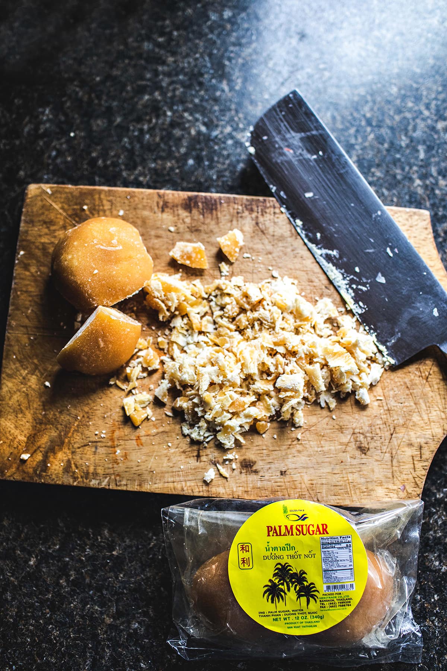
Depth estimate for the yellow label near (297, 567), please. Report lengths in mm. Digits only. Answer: 349
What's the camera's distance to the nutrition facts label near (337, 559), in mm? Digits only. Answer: 349
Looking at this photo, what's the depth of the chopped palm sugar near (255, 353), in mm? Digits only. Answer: 383
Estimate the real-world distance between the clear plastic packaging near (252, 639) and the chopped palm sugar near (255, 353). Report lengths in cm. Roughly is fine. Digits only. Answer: 16
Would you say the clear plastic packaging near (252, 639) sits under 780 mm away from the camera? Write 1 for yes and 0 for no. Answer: 1
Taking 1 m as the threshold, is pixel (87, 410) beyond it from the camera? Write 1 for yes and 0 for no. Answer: 0
